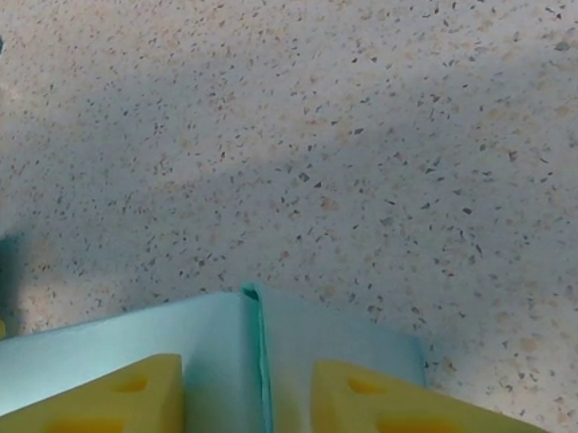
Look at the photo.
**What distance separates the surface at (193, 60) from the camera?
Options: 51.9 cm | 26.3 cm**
26.3 cm

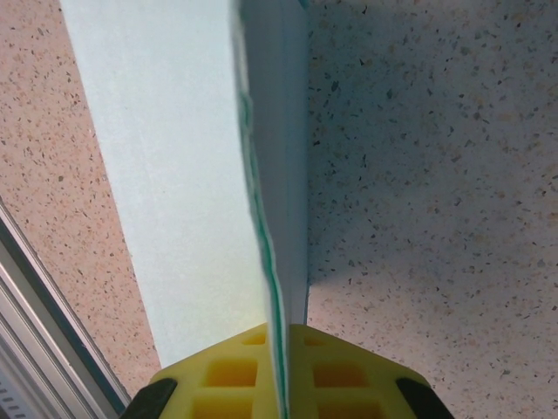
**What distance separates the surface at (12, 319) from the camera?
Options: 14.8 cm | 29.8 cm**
29.8 cm

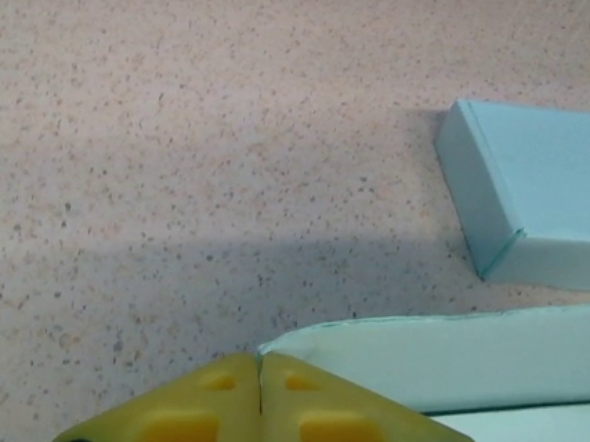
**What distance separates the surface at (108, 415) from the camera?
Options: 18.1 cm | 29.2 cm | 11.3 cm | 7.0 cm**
7.0 cm

